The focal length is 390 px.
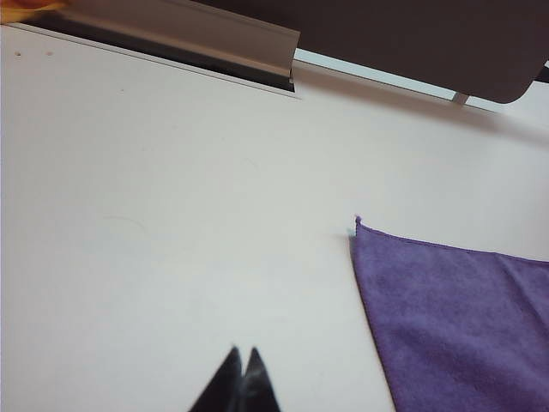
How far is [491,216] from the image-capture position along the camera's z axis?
420 mm

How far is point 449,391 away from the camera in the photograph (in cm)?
23.6

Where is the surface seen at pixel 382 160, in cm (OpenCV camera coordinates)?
(11.7, -5.5, 45.3)

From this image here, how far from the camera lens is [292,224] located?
1.052ft

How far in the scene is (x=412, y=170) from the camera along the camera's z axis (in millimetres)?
453

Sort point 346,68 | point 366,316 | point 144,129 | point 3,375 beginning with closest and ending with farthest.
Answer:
point 3,375
point 366,316
point 144,129
point 346,68

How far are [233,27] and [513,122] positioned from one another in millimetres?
516

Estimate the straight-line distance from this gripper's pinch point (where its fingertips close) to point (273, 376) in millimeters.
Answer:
133

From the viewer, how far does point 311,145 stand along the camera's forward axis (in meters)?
0.43

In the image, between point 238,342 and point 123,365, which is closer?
point 123,365

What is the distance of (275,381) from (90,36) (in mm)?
485

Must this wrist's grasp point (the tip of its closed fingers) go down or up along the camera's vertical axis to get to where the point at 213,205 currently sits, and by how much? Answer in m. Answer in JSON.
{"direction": "up", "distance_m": 0.039}

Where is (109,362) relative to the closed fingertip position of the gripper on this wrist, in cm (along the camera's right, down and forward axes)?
(-7.8, 4.1, 10.3)

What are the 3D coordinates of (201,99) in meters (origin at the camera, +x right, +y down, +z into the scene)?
(-0.092, -0.122, 0.446)

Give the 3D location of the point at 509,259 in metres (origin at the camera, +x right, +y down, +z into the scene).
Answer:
(0.207, 0.048, 0.356)

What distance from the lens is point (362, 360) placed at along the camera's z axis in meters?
0.24

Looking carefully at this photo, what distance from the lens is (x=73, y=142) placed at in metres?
0.33

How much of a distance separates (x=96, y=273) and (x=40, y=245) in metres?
0.04

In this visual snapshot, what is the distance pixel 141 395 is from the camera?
0.19 meters

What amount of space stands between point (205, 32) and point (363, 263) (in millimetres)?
438

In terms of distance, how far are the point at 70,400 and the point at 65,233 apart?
0.362ft

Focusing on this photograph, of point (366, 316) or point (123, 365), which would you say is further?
point (366, 316)

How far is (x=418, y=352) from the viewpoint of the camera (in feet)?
0.81

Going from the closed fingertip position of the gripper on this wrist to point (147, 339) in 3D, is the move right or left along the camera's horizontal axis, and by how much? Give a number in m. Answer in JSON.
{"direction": "left", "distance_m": 0.064}

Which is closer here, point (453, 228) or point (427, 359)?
point (427, 359)

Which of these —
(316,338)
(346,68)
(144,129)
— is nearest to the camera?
(316,338)

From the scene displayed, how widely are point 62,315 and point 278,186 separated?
201 millimetres
